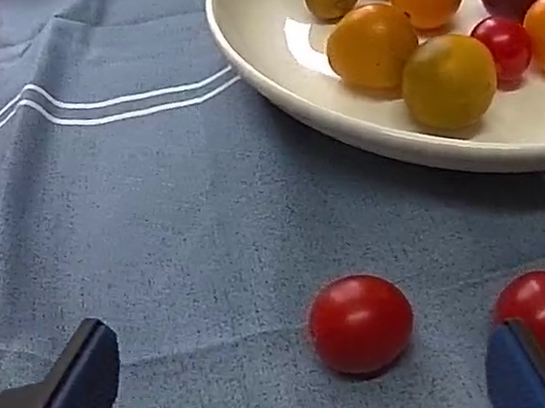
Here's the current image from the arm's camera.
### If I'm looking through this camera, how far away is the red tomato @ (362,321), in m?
0.173 metres.

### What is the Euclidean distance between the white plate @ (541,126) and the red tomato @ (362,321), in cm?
12.9 centimetres.

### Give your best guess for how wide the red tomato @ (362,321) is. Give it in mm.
31 millimetres.

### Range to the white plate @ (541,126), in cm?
24.9 centimetres.

